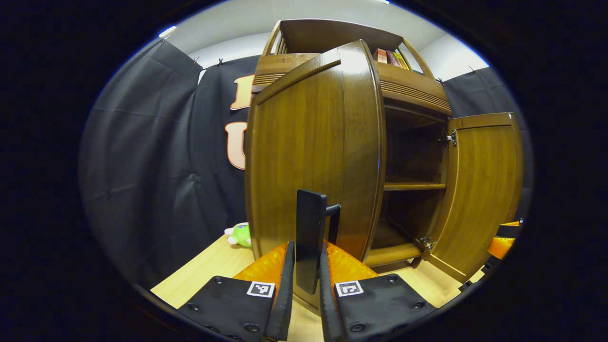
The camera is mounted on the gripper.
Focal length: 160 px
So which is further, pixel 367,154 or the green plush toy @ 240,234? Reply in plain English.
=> Between pixel 367,154 and the green plush toy @ 240,234, the greater distance from the camera belongs to the green plush toy @ 240,234.
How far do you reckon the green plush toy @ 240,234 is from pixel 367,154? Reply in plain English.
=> The 3D distance between the green plush toy @ 240,234 and pixel 367,154 comes to 59.9 cm.
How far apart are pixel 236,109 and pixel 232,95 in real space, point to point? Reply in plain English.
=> In the real scene, pixel 236,109 and pixel 232,95 are separated by 12.8 cm, point to point.
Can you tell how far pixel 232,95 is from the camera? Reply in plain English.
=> Along the camera's viewing axis, pixel 232,95 is 77.0 cm out.
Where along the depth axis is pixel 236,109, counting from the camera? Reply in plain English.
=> The camera depth at pixel 236,109 is 78.6 cm.
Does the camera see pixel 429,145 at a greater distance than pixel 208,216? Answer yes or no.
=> No
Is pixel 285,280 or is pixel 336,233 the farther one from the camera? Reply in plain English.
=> Looking at pixel 285,280 and pixel 336,233, the one further back is pixel 336,233.
